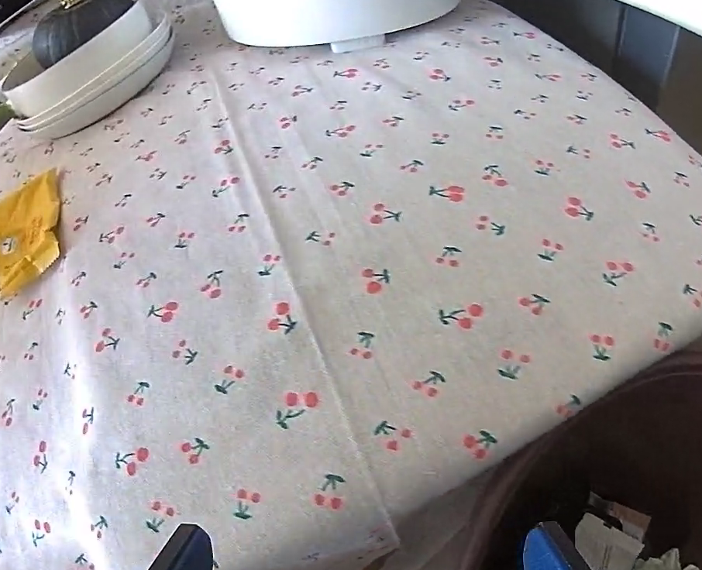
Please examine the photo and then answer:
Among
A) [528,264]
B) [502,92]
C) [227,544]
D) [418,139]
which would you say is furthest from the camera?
[502,92]

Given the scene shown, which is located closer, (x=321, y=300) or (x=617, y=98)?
(x=321, y=300)

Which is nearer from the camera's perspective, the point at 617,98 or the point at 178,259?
the point at 178,259

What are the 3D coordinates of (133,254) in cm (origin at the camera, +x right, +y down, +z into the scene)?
(-12.5, -2.3, 25.8)

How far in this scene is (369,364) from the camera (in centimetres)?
18.8

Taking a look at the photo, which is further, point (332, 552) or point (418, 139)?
point (418, 139)

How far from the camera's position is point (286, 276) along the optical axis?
22.2 cm

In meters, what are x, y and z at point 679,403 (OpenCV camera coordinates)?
(0.179, 0.054, 0.210)

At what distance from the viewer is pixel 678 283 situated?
0.612 ft

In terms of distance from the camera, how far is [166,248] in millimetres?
254

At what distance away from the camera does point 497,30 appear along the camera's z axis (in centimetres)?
35.1

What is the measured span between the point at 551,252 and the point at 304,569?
181 millimetres

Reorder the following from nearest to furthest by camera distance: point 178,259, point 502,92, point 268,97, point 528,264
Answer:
point 528,264
point 178,259
point 502,92
point 268,97

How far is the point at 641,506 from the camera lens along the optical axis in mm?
341

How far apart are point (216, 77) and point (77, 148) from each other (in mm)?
133

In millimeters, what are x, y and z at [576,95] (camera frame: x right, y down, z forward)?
(147, -138, 283)

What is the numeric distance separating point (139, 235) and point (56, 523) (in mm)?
167

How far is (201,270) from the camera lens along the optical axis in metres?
0.24

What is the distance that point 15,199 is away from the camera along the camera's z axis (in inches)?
12.59

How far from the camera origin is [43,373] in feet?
0.77

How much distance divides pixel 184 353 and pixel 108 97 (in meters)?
0.28

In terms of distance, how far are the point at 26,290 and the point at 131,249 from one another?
10.1 cm

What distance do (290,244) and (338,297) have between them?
0.04 meters
